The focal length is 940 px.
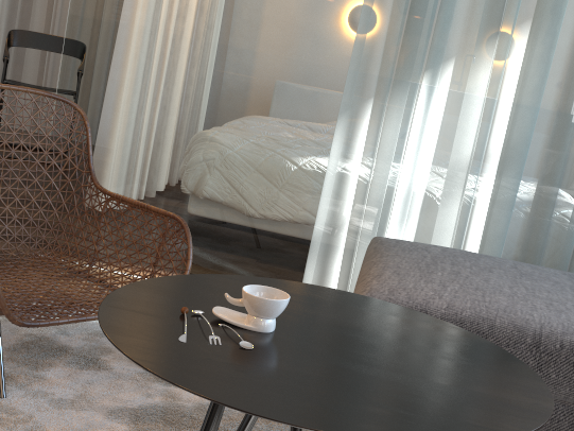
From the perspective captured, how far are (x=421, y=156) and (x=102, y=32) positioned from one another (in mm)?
1297

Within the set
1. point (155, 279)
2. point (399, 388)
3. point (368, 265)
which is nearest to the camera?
point (399, 388)

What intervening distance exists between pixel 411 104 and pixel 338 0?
1.52 feet

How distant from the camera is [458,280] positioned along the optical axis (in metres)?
2.69

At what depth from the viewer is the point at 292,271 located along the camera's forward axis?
3.61 meters

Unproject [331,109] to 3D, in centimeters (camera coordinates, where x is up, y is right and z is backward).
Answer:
(39, 17, -350)

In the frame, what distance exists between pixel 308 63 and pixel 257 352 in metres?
2.04

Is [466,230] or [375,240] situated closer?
[375,240]

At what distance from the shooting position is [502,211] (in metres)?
3.47

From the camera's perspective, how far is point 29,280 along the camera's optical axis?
2738mm

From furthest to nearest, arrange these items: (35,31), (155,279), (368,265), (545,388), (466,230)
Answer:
(35,31) → (466,230) → (368,265) → (155,279) → (545,388)

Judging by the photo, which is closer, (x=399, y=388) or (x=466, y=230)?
(x=399, y=388)

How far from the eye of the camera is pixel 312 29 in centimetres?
347

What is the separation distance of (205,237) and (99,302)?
3.37 ft

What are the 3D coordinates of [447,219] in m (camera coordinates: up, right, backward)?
(-0.01, 0.60, -3.50)

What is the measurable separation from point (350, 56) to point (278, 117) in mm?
350

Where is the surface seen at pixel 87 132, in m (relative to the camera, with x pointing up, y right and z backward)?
(0.27, -0.64, -3.01)

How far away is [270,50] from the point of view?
3.50m

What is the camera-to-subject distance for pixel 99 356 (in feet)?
9.06

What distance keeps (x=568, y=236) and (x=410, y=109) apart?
0.75m

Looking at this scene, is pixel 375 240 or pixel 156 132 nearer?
pixel 375 240

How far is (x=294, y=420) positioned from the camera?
4.44 feet

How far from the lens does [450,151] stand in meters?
3.46
